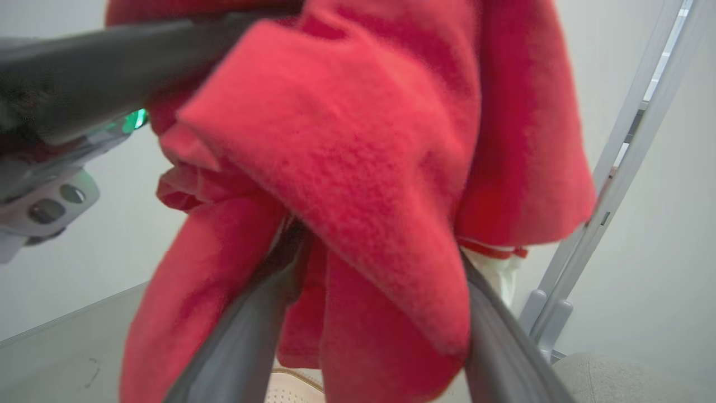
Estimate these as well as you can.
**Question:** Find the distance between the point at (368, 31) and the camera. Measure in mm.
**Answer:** About 69 mm.

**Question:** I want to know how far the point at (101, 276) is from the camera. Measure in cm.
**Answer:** Estimated at 64 cm.

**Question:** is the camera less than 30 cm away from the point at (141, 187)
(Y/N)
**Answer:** N

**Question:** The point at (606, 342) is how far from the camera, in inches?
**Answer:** The depth is 27 in.

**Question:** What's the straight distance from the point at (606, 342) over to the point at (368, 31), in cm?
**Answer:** Roughly 99 cm.

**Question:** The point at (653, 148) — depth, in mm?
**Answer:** Roughly 582 mm.

